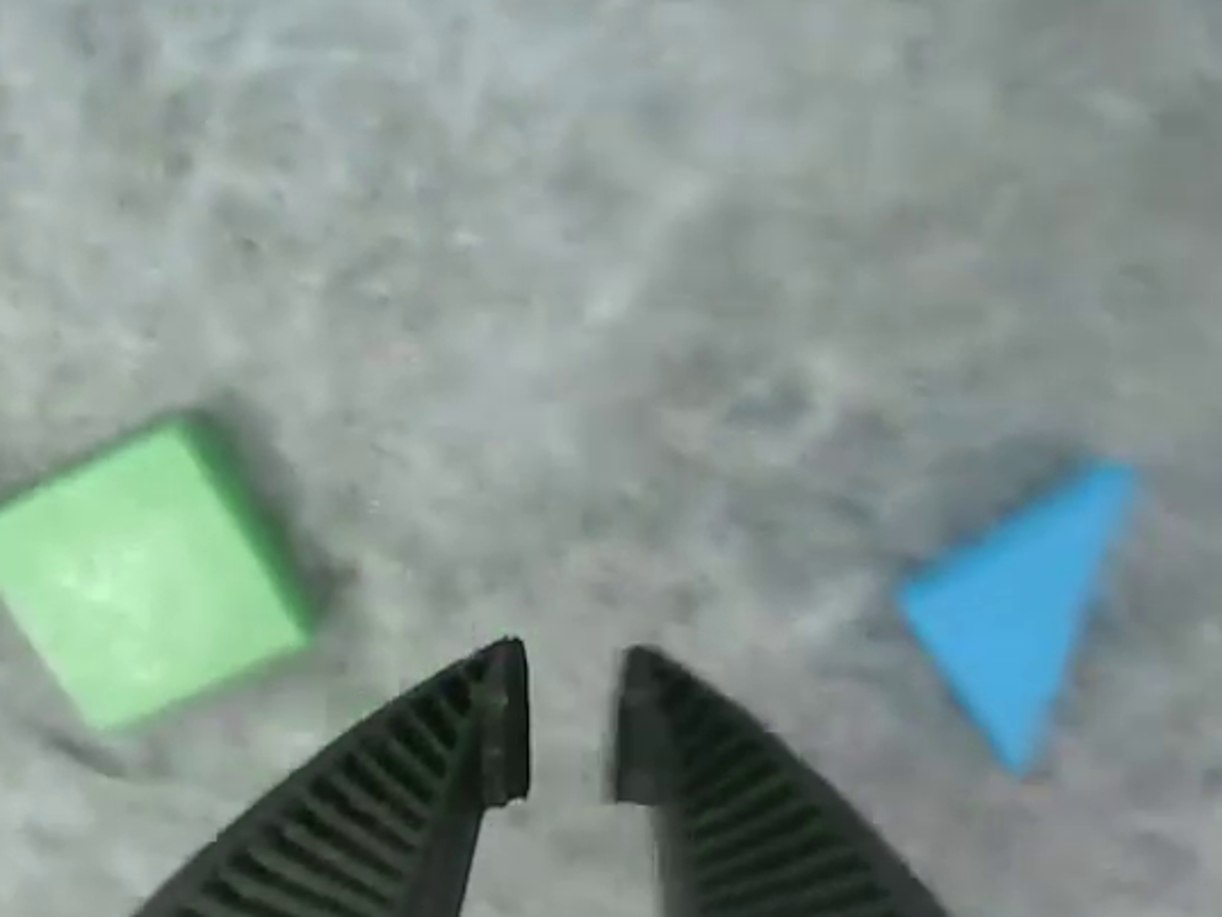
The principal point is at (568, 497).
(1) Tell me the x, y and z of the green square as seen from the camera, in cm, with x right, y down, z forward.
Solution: (-6.1, 0.9, 14.6)
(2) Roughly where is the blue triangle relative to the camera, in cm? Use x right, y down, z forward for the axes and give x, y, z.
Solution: (6.3, 1.5, 14.7)
